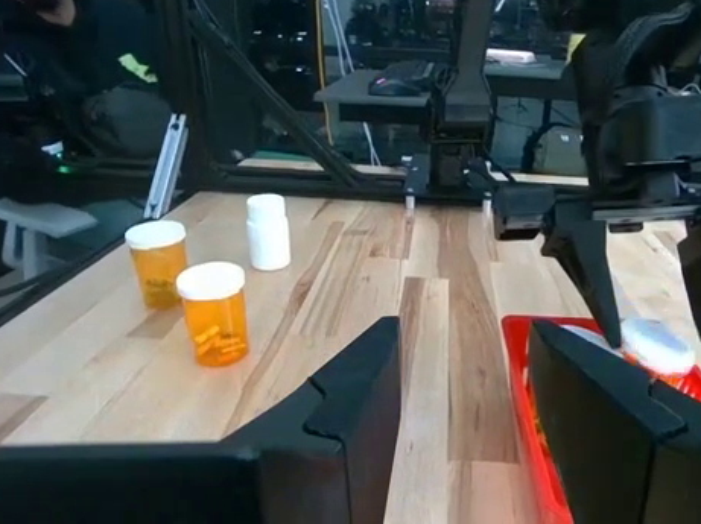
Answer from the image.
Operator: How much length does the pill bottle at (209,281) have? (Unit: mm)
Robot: approximately 74 mm
